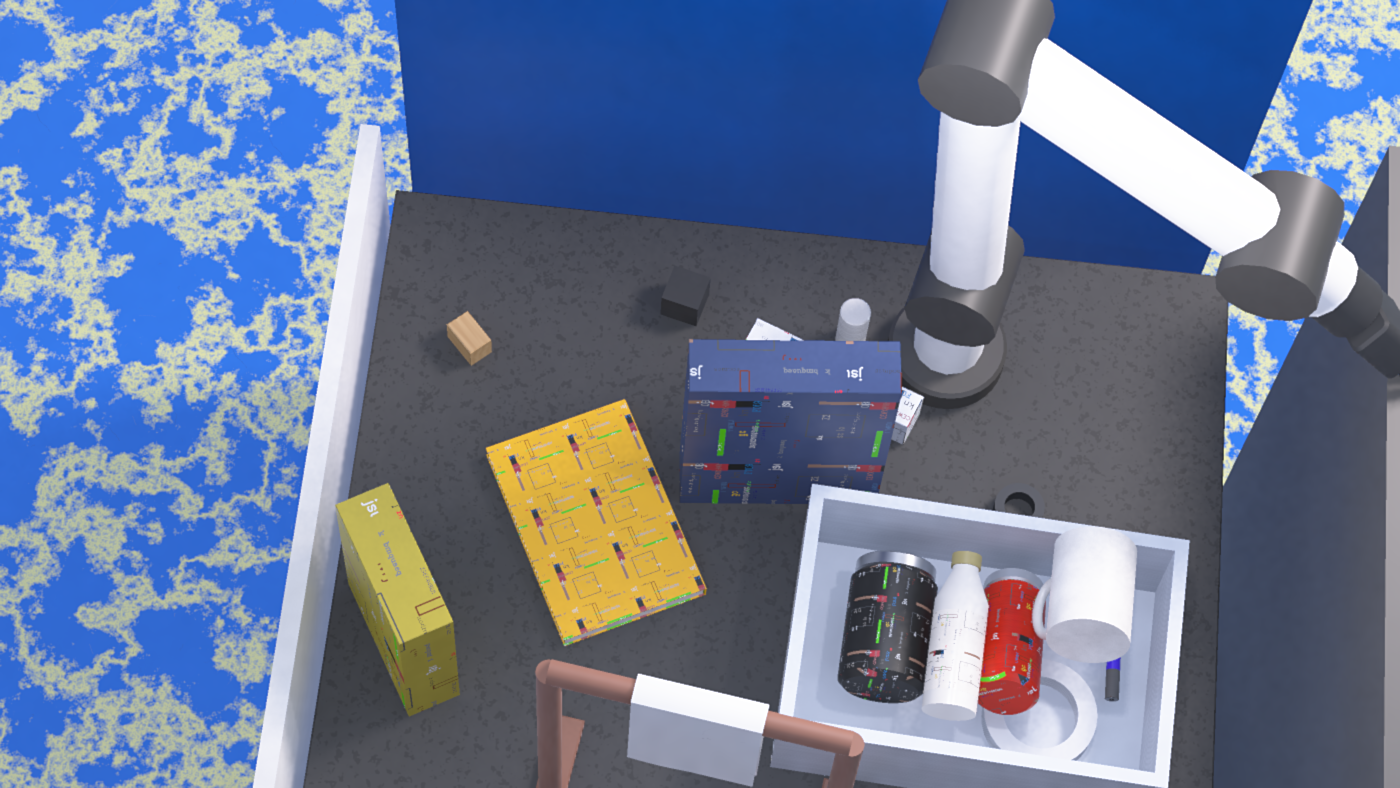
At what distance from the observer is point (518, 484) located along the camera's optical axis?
10.763 ft

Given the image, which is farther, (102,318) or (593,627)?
(102,318)

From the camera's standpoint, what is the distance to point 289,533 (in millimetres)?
4119

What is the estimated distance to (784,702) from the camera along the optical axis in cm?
308.7

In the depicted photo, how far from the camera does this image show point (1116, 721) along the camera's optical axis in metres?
3.215

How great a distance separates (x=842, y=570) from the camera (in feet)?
10.733

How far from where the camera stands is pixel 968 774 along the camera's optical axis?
311.6cm

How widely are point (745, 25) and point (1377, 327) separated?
2.466ft

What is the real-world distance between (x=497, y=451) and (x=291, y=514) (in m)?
0.900

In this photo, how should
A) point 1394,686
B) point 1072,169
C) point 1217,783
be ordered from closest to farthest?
point 1394,686
point 1072,169
point 1217,783

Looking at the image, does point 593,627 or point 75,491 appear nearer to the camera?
point 593,627

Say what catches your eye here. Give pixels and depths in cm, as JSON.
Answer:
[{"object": "jar", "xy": [888, 627], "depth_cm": 315.3}, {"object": "bottle", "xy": [956, 642], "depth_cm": 310.9}]

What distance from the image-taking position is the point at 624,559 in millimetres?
3251

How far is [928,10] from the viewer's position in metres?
3.241

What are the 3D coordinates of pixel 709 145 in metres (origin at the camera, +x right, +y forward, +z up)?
(0.011, 3.543, 0.277)

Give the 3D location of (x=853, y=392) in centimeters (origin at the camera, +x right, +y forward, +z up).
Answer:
(14.7, 304.9, 0.1)

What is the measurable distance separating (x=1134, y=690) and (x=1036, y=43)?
0.763 m

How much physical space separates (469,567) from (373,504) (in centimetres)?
23.1
